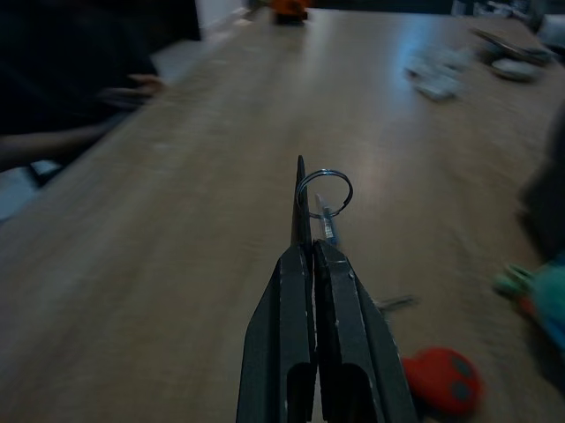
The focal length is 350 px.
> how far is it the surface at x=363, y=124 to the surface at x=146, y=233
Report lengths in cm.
31.2 centimeters
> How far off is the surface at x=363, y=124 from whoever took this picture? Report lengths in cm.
47.9 centimeters
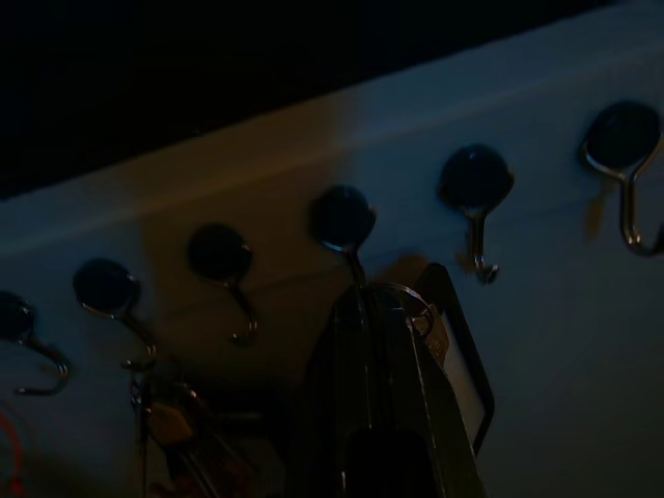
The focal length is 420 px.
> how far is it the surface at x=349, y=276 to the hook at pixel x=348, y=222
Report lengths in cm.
1.6 centimeters
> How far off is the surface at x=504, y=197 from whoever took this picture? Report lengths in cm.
11.4 centimeters
